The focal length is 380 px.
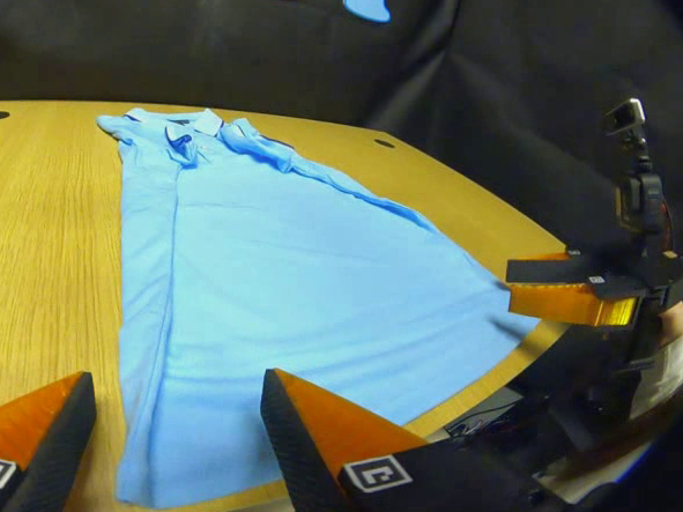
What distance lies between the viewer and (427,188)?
0.620m

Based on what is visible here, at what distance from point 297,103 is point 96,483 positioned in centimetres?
89.4

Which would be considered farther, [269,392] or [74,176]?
[74,176]

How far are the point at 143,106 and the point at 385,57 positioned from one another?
66.1 centimetres

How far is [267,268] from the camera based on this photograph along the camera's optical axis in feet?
0.901

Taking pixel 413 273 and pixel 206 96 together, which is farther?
pixel 206 96

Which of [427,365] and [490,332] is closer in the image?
[427,365]

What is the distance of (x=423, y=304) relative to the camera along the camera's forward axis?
1.014 feet

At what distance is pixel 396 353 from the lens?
249 mm

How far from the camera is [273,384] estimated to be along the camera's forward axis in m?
0.149

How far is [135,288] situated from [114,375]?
0.240 feet

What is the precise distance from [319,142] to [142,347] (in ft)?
1.879

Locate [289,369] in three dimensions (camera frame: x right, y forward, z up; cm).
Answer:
(-2.6, 20.5, -7.4)

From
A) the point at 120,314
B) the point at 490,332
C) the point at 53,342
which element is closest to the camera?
the point at 53,342

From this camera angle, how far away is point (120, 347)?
0.547 ft

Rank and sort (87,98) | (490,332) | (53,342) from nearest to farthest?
(53,342) → (490,332) → (87,98)

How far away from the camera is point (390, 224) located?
1.373ft

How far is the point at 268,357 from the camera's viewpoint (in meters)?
0.206

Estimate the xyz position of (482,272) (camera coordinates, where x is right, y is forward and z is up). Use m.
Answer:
(0.163, 0.399, -0.022)

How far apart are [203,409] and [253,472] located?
0.045 meters

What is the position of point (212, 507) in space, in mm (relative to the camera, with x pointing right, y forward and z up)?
(-39, 119, -125)

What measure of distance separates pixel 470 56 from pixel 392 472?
44.55 inches

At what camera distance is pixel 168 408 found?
0.496ft
